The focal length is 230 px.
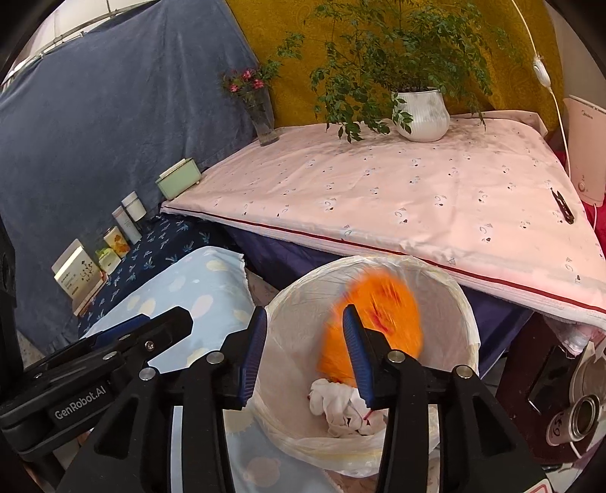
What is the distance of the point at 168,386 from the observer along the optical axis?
2.54 inches

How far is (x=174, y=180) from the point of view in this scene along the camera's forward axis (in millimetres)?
832

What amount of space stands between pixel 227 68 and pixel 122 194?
0.788 m

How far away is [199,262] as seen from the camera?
47.4 centimetres

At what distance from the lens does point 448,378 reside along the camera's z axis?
66mm

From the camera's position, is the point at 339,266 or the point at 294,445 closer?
the point at 294,445

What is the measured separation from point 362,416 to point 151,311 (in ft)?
1.446

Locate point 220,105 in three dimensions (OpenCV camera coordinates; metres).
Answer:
(-0.427, -0.759, 0.960)

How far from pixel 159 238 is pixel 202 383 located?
36.05 inches

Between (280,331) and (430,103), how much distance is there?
580 millimetres

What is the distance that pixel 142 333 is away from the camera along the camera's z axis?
94 mm

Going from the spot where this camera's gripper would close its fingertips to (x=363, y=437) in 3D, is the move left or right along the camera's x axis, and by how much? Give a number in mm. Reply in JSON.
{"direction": "right", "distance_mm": 50}

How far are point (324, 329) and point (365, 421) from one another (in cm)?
16.6

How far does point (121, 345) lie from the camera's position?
0.252 feet

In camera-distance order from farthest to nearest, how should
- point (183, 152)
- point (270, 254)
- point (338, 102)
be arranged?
1. point (183, 152)
2. point (270, 254)
3. point (338, 102)

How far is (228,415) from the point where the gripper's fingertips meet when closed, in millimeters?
182

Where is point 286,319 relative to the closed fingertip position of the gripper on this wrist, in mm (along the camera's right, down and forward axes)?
(-25, 48, 173)

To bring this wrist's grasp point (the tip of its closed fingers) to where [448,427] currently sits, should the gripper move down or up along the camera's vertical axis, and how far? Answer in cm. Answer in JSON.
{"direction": "down", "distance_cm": 2.1}

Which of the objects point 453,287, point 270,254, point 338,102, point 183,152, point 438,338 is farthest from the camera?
point 183,152

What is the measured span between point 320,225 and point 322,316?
5.36 inches

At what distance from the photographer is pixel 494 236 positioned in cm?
22.1

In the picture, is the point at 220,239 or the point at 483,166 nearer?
the point at 483,166

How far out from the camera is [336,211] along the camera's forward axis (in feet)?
1.208

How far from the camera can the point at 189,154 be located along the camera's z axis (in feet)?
3.209

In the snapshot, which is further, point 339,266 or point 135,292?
point 135,292

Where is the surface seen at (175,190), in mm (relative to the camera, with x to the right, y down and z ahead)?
(-542, -272, 855)

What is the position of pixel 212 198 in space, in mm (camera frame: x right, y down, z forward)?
(-259, -157, 609)
